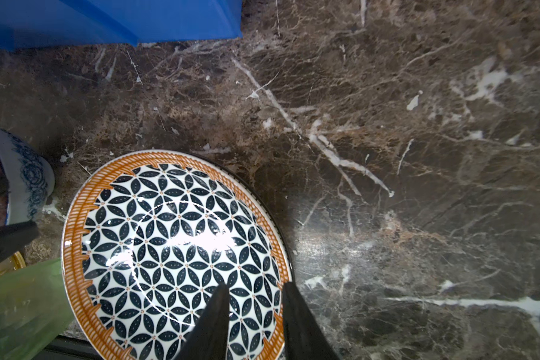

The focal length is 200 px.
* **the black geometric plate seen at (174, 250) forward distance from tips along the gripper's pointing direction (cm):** 8.4
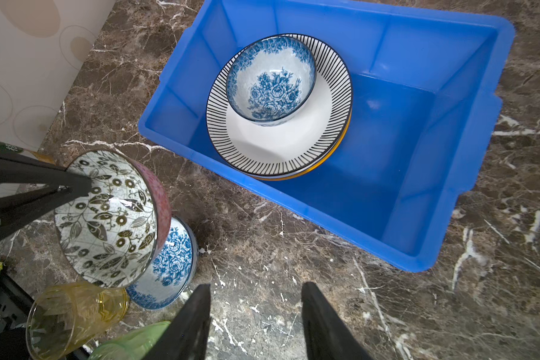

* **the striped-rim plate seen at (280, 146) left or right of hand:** right
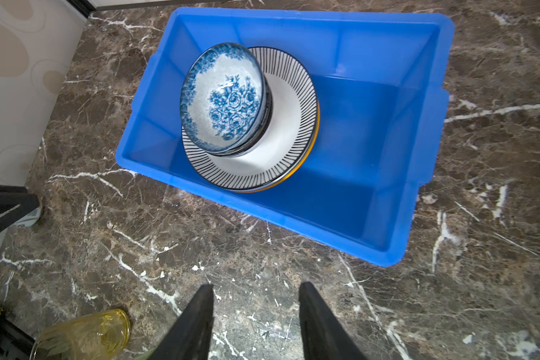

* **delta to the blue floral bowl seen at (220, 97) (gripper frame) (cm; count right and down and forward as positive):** (-4.6, -5.5, 23.8)
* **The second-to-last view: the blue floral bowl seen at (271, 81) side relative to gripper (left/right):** right
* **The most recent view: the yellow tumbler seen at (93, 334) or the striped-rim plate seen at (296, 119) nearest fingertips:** striped-rim plate
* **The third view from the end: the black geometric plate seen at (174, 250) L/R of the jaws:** left
